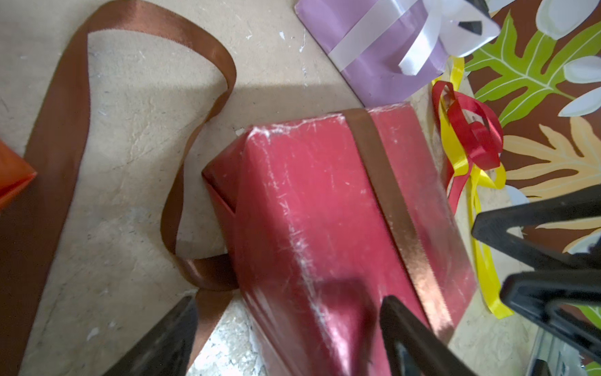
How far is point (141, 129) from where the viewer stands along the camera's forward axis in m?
0.129

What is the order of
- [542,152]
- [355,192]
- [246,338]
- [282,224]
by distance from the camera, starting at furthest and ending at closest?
[542,152], [246,338], [355,192], [282,224]

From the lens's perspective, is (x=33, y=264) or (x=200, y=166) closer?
(x=33, y=264)

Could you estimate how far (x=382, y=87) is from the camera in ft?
0.749

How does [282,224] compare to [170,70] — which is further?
[170,70]

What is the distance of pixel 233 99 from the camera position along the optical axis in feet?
0.547

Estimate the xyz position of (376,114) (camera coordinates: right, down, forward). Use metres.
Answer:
(0.043, -0.040, 0.132)

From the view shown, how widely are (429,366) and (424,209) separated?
0.089 meters

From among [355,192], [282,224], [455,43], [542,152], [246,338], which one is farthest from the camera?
[542,152]

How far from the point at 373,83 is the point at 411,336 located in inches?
8.41

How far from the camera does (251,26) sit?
0.621 ft

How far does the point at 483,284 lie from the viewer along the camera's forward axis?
0.327 meters

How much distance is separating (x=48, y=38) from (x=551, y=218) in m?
0.271

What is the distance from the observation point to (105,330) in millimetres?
106

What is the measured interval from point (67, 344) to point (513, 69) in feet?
2.431

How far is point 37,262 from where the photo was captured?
0.317ft

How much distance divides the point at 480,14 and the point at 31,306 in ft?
1.132

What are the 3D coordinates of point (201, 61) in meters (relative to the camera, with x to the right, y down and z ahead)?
(-0.071, -0.085, 0.158)

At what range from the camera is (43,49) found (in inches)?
4.33

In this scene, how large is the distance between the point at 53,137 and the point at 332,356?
156 mm

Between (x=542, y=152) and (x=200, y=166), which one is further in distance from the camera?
(x=542, y=152)

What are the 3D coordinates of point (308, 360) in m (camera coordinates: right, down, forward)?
(0.003, 0.063, 0.092)

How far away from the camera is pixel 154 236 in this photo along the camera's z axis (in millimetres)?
123
